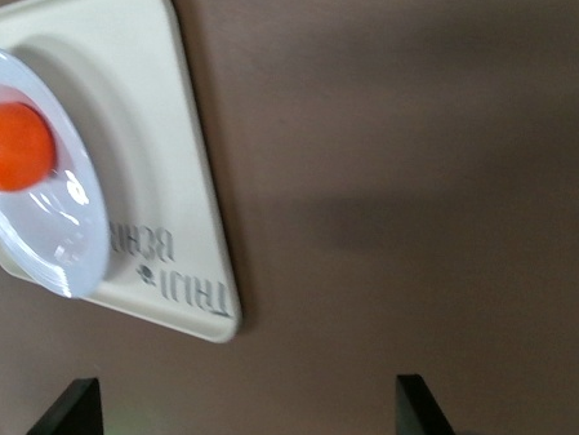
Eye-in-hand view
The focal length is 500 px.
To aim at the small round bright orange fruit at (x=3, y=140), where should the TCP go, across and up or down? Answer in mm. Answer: left: 201 mm, up: 81 mm
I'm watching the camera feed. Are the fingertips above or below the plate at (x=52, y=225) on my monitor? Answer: below
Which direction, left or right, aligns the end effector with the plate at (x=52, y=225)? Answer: left
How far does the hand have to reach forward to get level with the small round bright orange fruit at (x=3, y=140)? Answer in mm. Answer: 229 mm
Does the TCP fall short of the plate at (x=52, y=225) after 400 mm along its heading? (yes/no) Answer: no
